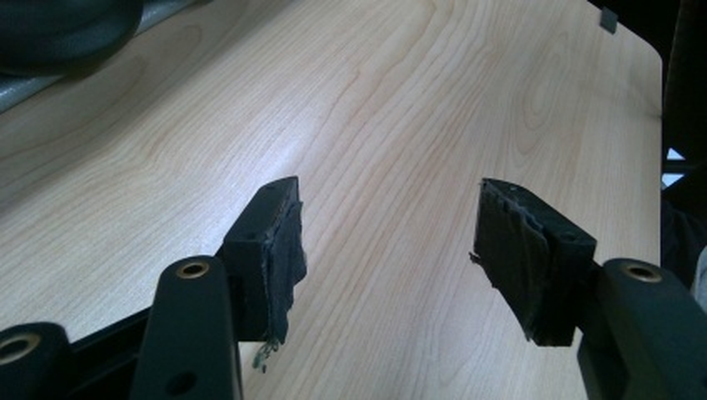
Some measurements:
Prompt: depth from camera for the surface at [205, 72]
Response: Approx. 20.8cm

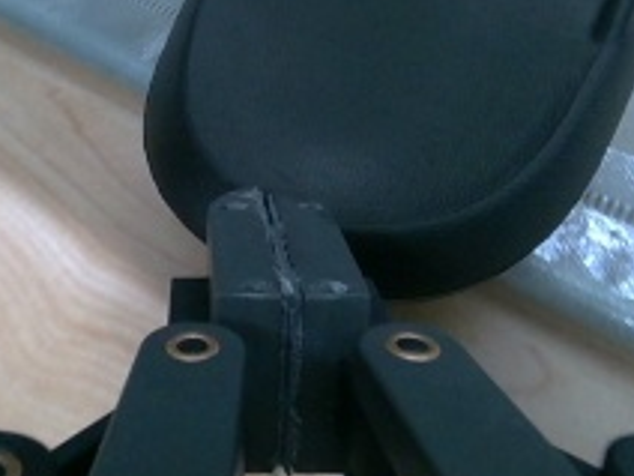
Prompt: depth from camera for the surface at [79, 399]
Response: Approx. 13.2cm

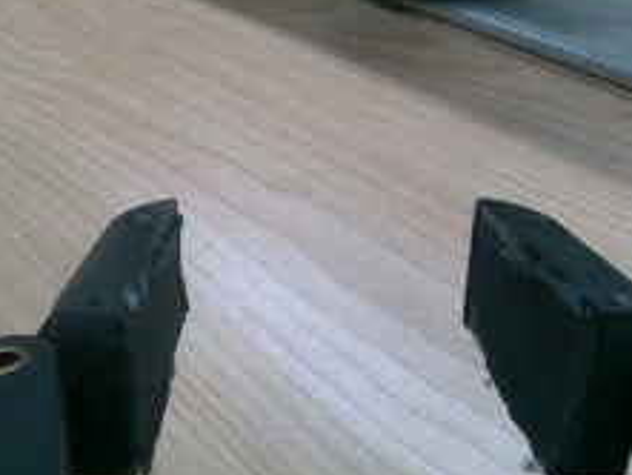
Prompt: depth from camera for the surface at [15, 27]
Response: Approx. 31.2cm

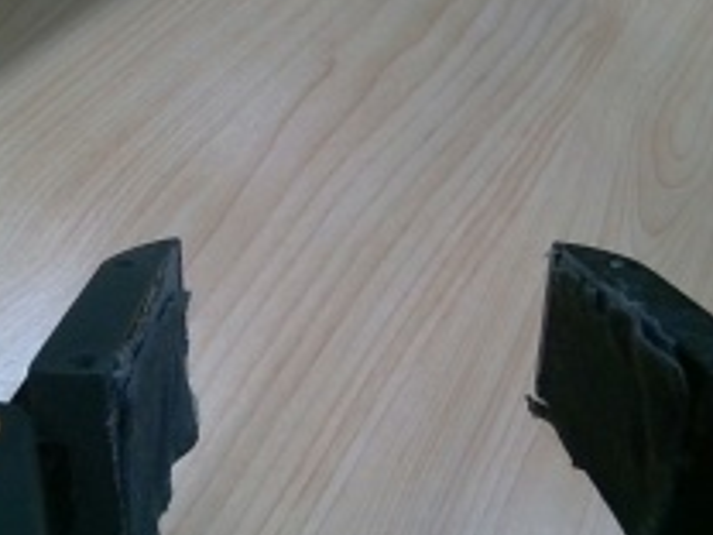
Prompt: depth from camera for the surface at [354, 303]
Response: Approx. 21.7cm

